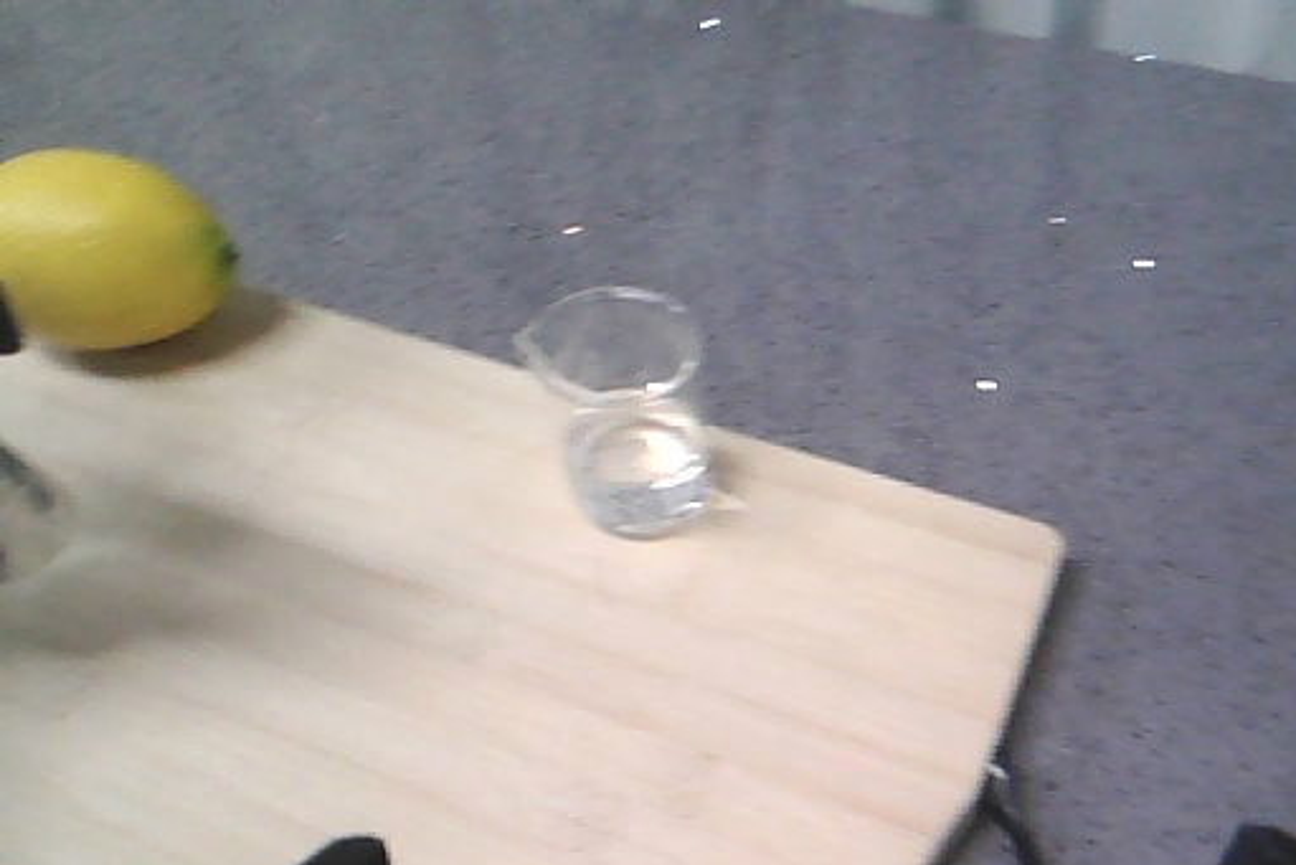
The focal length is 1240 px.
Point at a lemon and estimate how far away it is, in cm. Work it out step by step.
Location: (115, 254)
Endpoints: (119, 156), (119, 346)
Span in the image = 346 - 156 = 190 px
Physical span ~ 6.0 cm
Depth = focal length * physical span / span in the image = 1240 * 6.0 / 190 = 39.2 cm
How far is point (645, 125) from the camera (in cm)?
56.3
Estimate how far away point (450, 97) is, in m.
0.57
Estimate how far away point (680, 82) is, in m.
0.59
